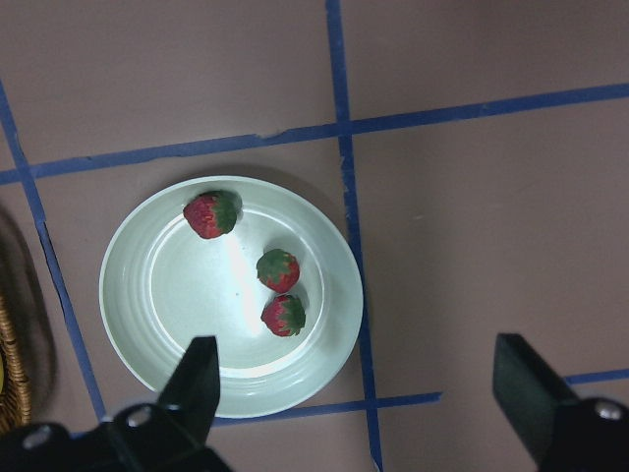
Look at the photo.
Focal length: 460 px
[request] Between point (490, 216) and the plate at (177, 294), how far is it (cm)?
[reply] ~24.9 centimeters
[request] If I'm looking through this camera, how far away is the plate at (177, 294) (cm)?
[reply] ~36.1 centimeters
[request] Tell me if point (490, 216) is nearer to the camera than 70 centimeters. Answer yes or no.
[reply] yes
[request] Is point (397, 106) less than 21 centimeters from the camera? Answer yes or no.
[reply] no
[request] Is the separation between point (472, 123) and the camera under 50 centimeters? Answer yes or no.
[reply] yes
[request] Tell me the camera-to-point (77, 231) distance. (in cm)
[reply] ~34.9 centimeters
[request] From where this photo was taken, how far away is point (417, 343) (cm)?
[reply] ~38.2 centimeters
